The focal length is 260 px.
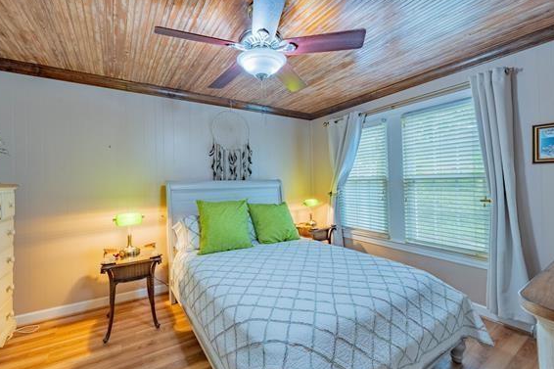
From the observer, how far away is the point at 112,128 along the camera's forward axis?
2869 millimetres

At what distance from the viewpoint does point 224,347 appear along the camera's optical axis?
1432 millimetres

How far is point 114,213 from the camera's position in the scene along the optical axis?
287cm

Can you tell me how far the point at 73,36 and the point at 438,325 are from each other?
3347 millimetres

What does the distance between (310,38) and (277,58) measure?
0.23 metres

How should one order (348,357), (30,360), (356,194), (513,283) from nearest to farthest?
(348,357) → (30,360) → (513,283) → (356,194)

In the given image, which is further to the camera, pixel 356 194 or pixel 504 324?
pixel 356 194

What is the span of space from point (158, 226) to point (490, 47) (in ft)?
12.6

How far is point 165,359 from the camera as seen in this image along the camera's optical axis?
78.3 inches

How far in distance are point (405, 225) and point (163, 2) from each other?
3.27 meters

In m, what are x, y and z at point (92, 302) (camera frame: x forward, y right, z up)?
(2.75, -1.99, -1.27)

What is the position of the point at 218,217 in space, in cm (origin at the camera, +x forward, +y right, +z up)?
(275, -63, -35)

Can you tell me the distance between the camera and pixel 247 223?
2925 mm

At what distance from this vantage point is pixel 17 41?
2013 millimetres

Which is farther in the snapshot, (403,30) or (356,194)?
(356,194)

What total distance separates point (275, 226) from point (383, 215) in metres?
1.50

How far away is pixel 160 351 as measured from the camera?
2080 millimetres

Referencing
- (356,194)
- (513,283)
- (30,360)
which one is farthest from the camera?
(356,194)

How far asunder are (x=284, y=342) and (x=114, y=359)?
5.31ft

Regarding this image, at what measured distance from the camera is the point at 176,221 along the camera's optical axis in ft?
9.97

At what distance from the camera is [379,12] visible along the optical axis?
1.81 metres

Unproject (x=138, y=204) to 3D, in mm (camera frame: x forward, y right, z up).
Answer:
(3006, -1640, -228)
